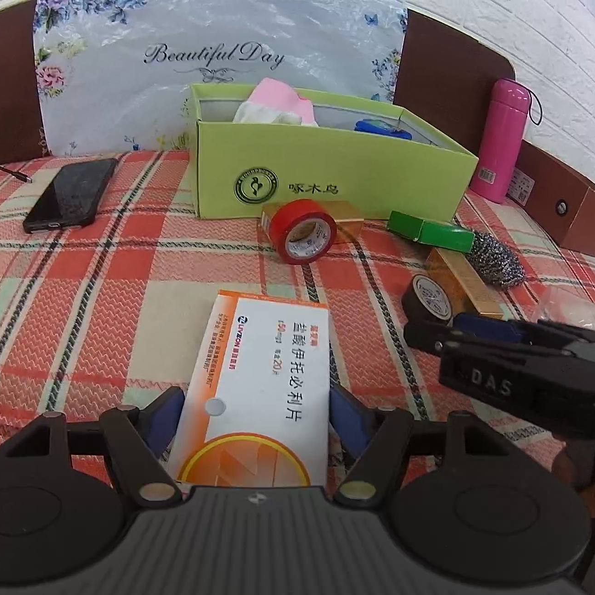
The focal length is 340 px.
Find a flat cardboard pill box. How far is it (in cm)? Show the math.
Pixel: (262, 389)
Endpoints: (189, 385), (329, 396)
Apparent size = sqrt((329 - 189)^2 + (396 - 385)^2) = 140 px
Real size ≈ 5.9 cm
Depth = focal length * real size / apparent size = 340 * 5.9 / 140 = 14.3 cm
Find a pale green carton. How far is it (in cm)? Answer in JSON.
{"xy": [330, 183], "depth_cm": 27.2}
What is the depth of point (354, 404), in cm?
12.0
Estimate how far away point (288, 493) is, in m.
0.060
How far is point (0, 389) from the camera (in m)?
0.151
